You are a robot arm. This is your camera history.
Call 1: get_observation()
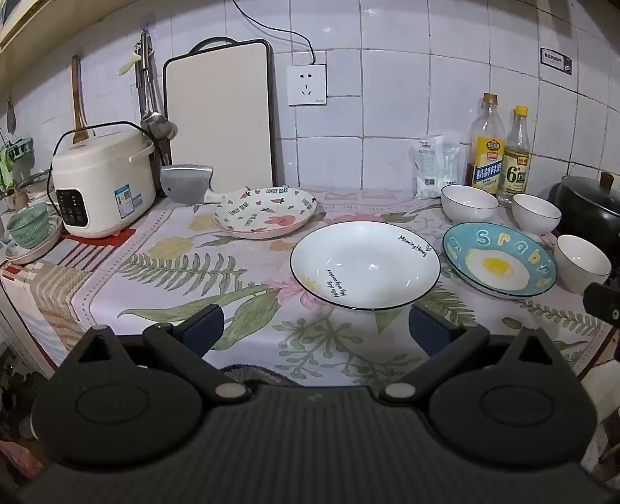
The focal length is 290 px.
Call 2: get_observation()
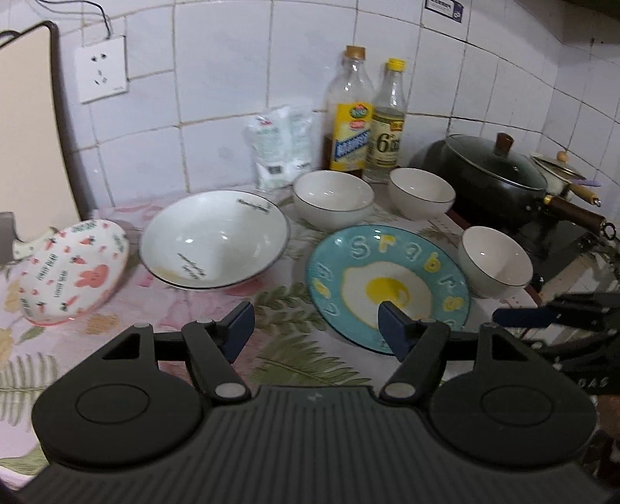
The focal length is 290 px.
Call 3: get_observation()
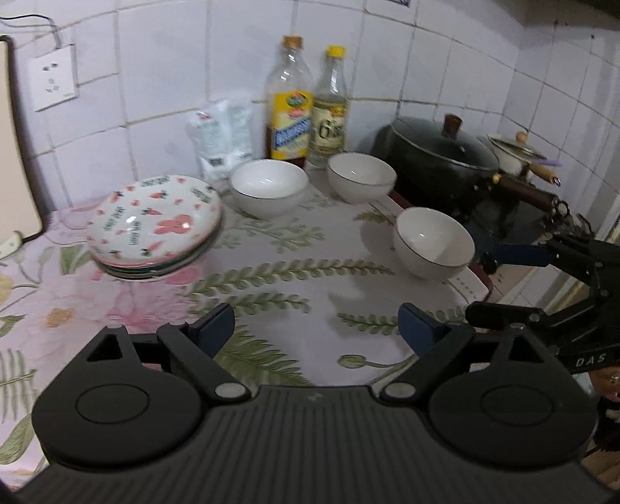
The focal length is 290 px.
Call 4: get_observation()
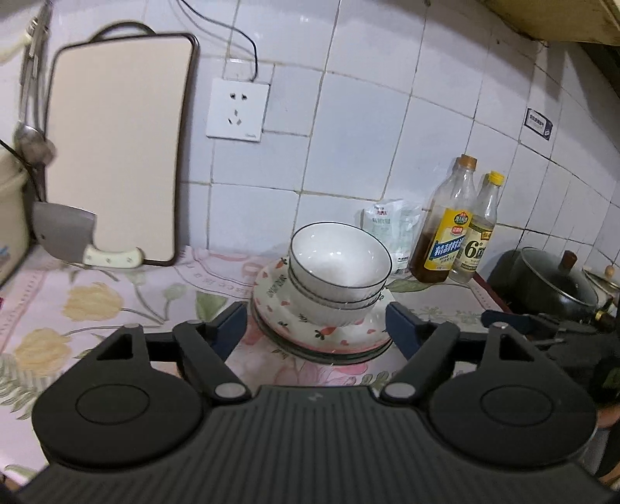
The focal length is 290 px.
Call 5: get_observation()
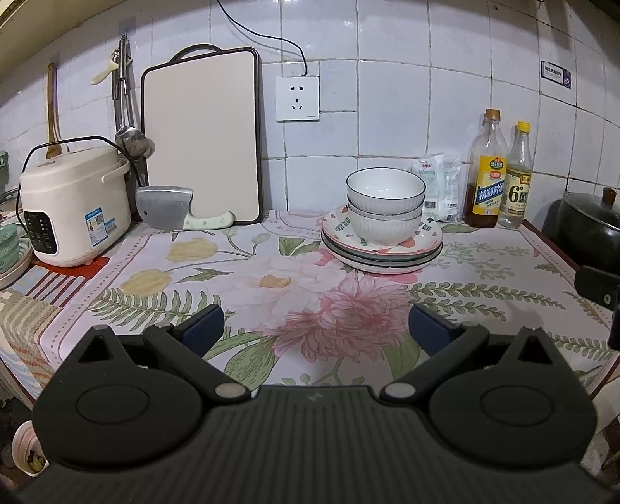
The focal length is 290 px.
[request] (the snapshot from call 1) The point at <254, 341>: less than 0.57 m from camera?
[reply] yes
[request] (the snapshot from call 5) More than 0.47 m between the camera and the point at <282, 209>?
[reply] yes
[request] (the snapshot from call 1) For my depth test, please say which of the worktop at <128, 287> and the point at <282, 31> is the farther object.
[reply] The farther one is the point at <282, 31>.
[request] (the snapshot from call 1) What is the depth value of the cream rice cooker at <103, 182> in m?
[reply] 0.475 m.
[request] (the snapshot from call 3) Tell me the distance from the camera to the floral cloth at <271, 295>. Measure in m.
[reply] Looks like 0.334 m.
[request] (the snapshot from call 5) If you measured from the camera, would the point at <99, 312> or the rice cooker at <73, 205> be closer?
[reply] the point at <99, 312>
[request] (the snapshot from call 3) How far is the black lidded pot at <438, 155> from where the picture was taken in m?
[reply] Approximately 0.464 m.
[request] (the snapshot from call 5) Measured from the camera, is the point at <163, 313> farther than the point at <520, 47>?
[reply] no
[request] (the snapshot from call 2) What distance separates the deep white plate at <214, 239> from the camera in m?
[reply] Its depth is about 0.394 m.
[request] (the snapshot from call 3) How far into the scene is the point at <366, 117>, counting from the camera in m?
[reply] Roughly 0.633 m from the viewpoint.
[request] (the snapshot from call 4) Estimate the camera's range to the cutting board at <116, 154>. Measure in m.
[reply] That's 0.357 m.
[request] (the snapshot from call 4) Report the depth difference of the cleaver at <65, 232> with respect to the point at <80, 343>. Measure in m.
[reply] 0.105 m.
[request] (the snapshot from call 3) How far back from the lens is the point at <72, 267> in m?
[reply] The depth is 0.313 m.
